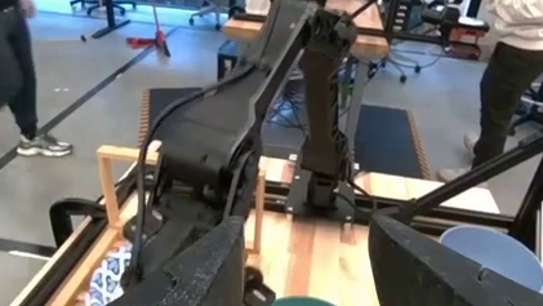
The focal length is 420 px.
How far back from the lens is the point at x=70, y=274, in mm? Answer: 618mm
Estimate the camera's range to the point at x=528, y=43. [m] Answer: 1.80m
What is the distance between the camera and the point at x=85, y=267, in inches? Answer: 25in
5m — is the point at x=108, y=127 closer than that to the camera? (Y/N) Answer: Y
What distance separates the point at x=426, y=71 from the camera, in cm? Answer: 427cm
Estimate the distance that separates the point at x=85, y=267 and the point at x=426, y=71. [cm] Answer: 421cm
